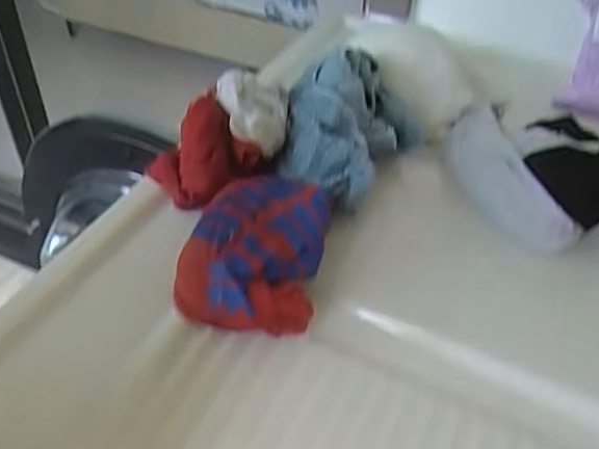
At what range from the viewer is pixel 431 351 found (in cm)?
46.6

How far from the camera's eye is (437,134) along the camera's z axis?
0.674 metres

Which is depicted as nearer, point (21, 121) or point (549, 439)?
point (549, 439)

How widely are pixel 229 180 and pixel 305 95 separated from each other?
10.9cm

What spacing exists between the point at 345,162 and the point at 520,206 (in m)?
0.164

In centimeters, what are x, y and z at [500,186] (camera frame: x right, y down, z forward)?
(17.9, -3.4, 57.8)

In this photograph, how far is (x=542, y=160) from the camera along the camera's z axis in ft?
1.782

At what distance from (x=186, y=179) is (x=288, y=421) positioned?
0.212 metres

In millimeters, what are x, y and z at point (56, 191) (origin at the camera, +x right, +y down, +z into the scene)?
(-451, -61, 1228)

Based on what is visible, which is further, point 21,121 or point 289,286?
point 21,121

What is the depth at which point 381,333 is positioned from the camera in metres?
0.469

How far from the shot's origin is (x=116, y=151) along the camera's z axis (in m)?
1.074

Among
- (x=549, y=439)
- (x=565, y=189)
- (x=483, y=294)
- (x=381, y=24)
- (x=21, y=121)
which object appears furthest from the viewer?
(x=21, y=121)

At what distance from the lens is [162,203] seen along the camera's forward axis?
0.553 metres

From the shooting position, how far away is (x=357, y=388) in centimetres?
43.4

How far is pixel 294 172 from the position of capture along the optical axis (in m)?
0.534

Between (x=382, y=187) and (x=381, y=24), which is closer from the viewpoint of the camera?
(x=382, y=187)

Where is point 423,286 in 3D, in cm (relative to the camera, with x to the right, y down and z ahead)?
(11.7, 5.8, 61.0)

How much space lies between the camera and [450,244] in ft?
1.980

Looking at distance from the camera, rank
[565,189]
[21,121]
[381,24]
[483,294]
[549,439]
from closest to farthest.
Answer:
[549,439] < [565,189] < [483,294] < [381,24] < [21,121]

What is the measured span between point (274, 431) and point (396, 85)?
14.50 inches

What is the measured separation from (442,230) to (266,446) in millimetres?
283

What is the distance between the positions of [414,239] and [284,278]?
0.691 ft
